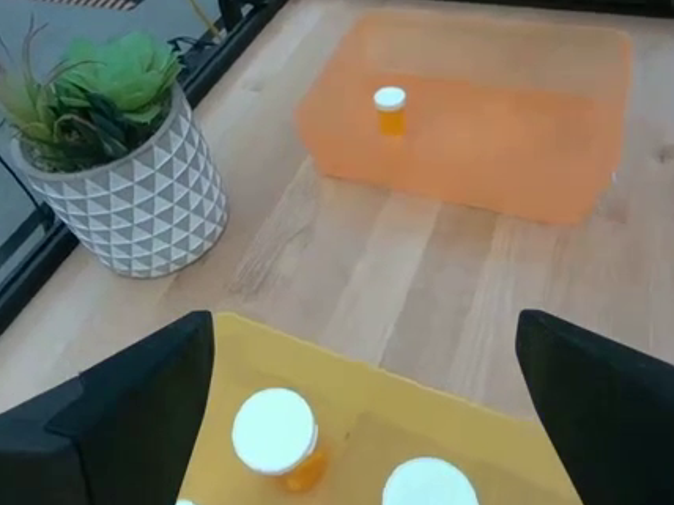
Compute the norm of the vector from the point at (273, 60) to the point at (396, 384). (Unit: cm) 45.6
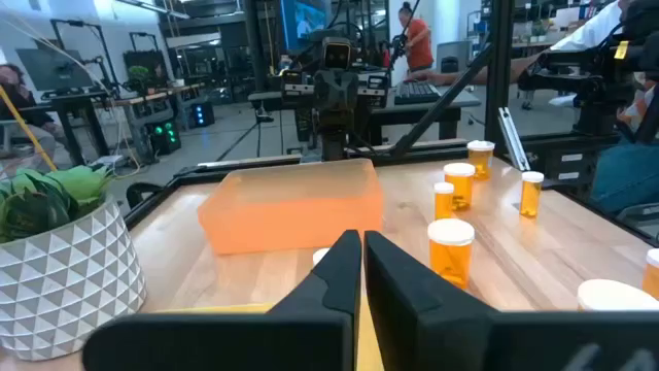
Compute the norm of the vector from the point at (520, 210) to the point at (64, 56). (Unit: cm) 470.7
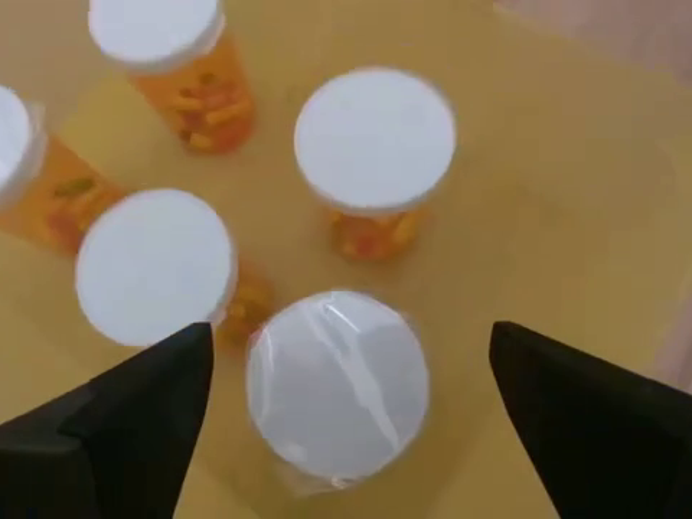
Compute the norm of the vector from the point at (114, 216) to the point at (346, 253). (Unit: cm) 9.5
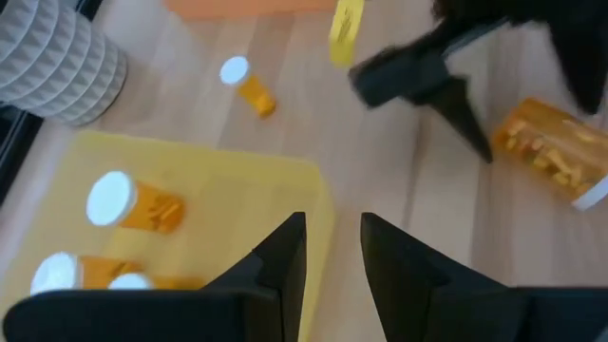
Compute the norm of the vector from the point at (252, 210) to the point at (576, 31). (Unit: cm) 25.4
